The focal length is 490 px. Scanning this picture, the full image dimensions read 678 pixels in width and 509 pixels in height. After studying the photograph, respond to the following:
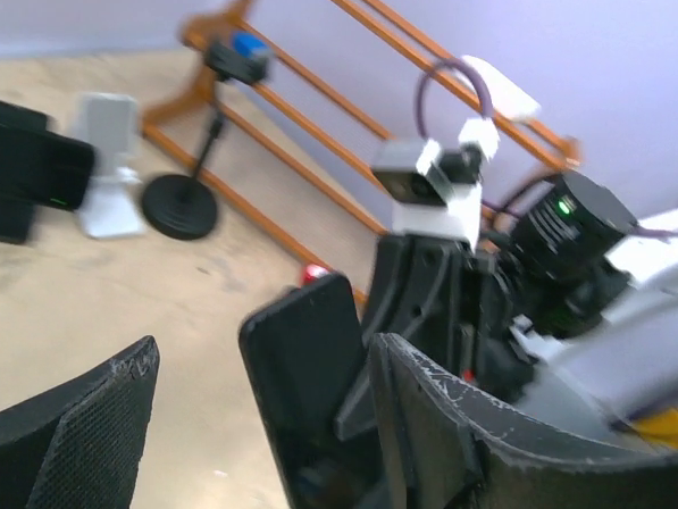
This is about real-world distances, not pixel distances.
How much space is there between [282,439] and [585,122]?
66.6 cm

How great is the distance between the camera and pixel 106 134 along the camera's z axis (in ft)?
1.700

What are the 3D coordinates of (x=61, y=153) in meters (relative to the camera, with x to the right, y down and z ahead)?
(-0.269, -0.098, 0.453)

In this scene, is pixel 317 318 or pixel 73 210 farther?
pixel 73 210

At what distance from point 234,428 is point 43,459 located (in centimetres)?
43.0

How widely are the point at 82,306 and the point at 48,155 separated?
151 millimetres

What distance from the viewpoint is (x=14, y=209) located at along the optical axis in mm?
485

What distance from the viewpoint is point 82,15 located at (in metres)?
0.718

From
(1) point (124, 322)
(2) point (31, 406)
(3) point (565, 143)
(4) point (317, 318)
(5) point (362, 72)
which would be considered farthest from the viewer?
(5) point (362, 72)

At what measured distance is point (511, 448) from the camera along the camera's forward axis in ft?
0.222

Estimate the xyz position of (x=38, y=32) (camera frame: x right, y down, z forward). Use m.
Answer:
(-0.441, -0.325, 0.680)

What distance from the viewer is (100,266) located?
0.509 m

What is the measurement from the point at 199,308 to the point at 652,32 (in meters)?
0.657

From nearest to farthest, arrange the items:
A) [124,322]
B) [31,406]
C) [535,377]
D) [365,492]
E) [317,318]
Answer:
1. [31,406]
2. [317,318]
3. [365,492]
4. [124,322]
5. [535,377]

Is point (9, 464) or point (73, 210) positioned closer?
point (9, 464)

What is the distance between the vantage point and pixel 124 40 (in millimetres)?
817

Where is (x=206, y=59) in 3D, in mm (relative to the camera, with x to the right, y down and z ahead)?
(-137, -199, 492)

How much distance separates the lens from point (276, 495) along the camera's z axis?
45.5 centimetres

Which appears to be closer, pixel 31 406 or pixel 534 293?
pixel 31 406

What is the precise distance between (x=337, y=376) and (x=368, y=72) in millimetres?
690

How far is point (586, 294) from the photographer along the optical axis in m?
0.375

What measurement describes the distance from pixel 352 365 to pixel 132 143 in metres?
0.413

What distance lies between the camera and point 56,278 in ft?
1.549
